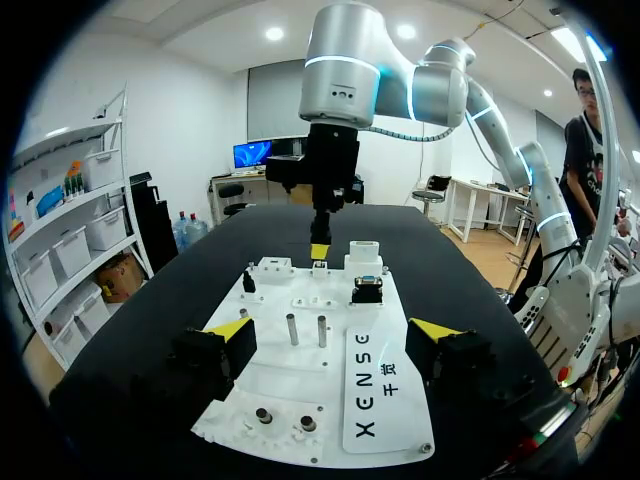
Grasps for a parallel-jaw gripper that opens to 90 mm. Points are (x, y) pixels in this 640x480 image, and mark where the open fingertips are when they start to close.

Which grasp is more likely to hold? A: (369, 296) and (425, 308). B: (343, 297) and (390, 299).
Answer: B

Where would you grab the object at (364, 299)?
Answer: [[347, 303], [383, 293]]

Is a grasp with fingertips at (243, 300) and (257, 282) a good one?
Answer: Yes

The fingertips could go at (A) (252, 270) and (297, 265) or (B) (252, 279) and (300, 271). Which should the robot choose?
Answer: A

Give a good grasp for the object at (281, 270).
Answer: [[251, 270], [301, 270]]

